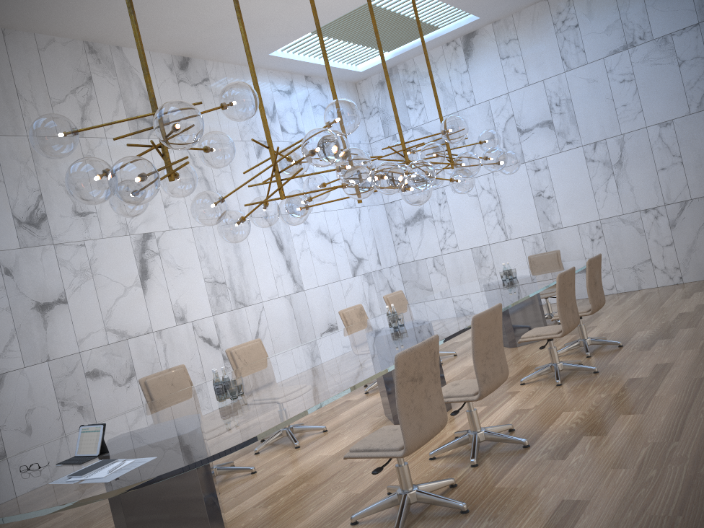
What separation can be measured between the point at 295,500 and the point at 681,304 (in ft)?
20.0

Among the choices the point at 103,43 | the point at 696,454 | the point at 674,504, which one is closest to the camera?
the point at 674,504

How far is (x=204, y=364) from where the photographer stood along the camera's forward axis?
856cm

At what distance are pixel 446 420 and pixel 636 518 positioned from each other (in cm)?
115

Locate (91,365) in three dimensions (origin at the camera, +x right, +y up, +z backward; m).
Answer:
(-2.96, -1.15, -7.30)

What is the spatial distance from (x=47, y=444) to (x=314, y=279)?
6.71 meters

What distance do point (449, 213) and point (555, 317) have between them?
5403 mm

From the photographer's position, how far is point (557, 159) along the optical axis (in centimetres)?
1077

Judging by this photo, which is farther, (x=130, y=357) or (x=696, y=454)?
(x=130, y=357)

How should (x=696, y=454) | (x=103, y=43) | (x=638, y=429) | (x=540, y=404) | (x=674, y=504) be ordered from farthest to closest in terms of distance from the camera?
(x=103, y=43) → (x=540, y=404) → (x=638, y=429) → (x=696, y=454) → (x=674, y=504)

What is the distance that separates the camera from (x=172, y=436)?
138 inches

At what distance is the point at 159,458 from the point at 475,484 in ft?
6.51

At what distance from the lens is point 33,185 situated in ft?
23.5

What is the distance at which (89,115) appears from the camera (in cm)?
788

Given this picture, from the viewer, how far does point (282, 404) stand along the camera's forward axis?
3.66 metres

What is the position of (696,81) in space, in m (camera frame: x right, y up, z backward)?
(5.11, 2.70, -9.45)

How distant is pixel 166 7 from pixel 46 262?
3310 millimetres

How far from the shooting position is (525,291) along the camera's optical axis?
6.47m

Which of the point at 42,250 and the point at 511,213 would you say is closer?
the point at 42,250

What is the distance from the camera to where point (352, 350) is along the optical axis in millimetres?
5148

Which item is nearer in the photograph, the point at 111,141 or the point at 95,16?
the point at 95,16

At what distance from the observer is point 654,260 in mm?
10128

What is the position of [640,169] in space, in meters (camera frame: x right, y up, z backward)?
(4.56, 1.50, -10.06)
